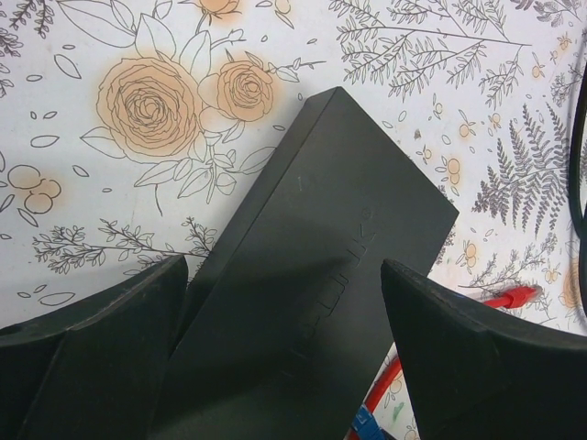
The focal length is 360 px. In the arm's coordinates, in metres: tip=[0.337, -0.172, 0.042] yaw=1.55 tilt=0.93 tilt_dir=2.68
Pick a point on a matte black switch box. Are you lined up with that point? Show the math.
Matte black switch box: at (280, 353)
Spot straight below the gripper: (283, 266)
Gap right in the picture ~ -0.002 m
Gap up in the picture ~ -0.036 m
Picture right, in the arm's axes = (cos(yaw), sin(yaw)) = (cos(1.55), sin(1.55)) = (0.021, 1.000)
Picture up, in the arm's axes = (-sin(yaw), cos(yaw)) = (-1.000, 0.021)
Move = gap right * picture right + gap up * picture up = -0.002 * (0.021, 1.000) + (-0.036) * (-1.000, 0.021) = (0.036, -0.003) m
New position = tip + move = (0.337, -0.172) + (0.036, -0.003) = (0.373, -0.175) m
Distance to move = sqrt(0.036**2 + (-0.003)**2) = 0.036 m
Lined up (within 0.02 m)? 0.036 >= 0.02, so no
